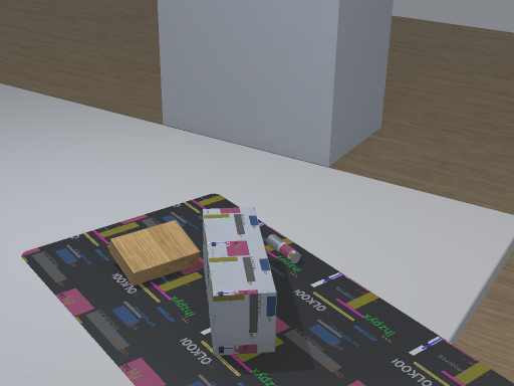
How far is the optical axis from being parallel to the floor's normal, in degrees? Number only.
64
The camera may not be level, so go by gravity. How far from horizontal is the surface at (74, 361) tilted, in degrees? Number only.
0
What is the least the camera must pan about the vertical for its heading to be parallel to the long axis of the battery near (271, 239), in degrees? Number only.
33
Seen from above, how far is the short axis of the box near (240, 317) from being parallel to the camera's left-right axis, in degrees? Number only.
7
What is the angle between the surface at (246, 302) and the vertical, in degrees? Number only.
0
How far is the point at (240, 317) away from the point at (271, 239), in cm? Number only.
26
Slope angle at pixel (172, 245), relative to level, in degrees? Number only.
15
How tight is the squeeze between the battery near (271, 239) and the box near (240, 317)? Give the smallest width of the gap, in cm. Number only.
4
